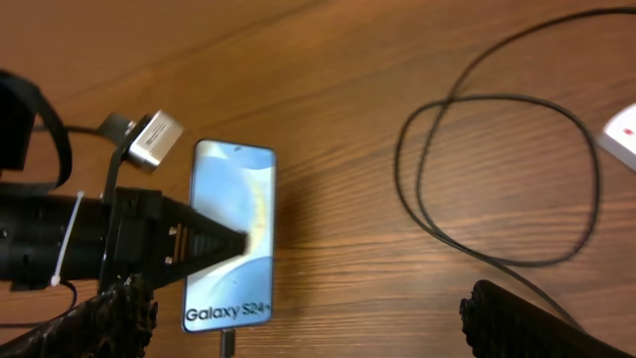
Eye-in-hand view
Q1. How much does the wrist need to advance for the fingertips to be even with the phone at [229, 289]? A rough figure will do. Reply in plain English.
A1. Approximately 13 cm.

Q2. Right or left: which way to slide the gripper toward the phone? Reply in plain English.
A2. Easy: left.

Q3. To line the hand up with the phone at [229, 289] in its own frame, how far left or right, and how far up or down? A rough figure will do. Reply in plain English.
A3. Go 7 cm left and 12 cm down.

